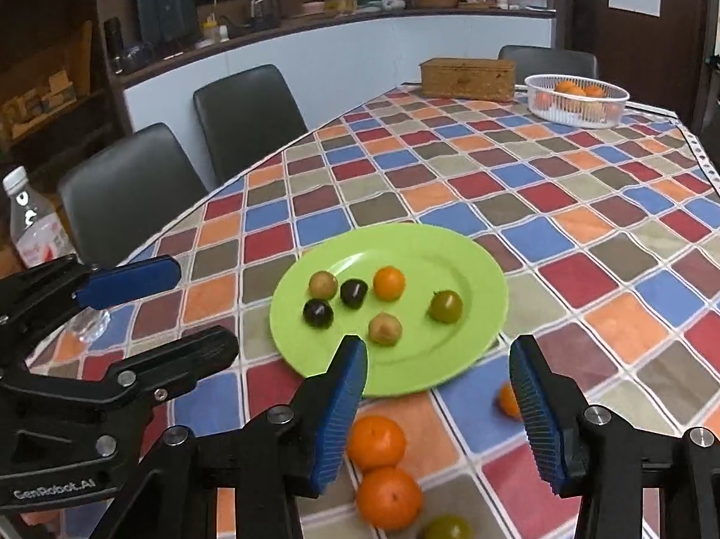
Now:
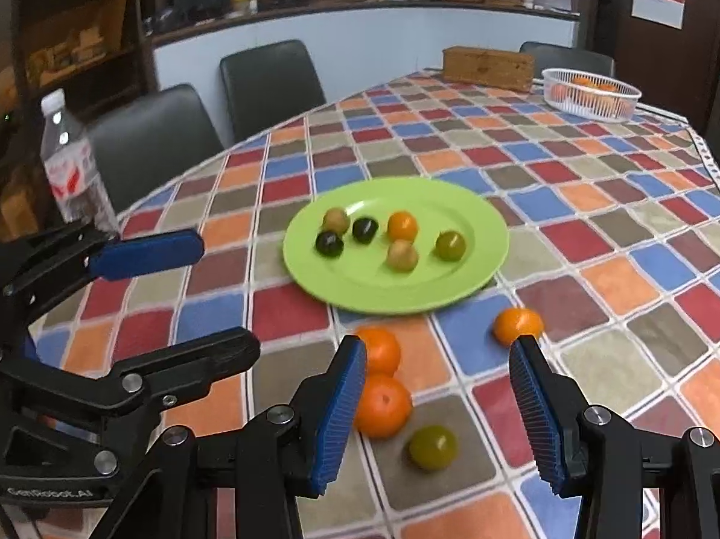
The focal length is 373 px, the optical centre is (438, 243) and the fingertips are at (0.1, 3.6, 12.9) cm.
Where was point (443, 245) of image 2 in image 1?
[439, 306]
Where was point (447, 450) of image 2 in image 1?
out of view
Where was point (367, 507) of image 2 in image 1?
out of view
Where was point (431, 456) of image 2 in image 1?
out of view
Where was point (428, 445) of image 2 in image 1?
[442, 536]
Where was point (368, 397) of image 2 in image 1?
[377, 498]
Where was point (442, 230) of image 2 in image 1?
[436, 288]
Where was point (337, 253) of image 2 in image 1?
[327, 324]
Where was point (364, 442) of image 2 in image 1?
[379, 534]
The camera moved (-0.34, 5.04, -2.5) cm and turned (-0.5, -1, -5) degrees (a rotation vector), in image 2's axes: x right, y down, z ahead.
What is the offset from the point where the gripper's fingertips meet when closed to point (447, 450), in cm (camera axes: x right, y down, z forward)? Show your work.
Match in image 1: out of view, so can't triangulate
Depth by eye ≈ 18.8 cm
Right of the camera ≈ 0.5 cm
Down from the camera ≈ 11.7 cm
Offset = (right, down, depth) − fingertips = (0.5, 11.7, 18.8) − (0.1, 3.6, 12.9) = (0.4, 8.1, 5.9) cm
Would the fingertips close on that exact spot? no
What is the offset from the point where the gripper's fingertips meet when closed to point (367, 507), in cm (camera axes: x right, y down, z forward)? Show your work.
Match in image 1: out of view, so can't triangulate
Depth by eye ≈ 17.3 cm
Right of the camera ≈ -4.1 cm
Down from the camera ≈ 15.3 cm
Offset = (right, down, depth) − fingertips = (-4.1, 15.3, 17.3) − (0.1, 3.6, 12.9) = (-4.2, 11.7, 4.4) cm
Would the fingertips close on that exact spot? no
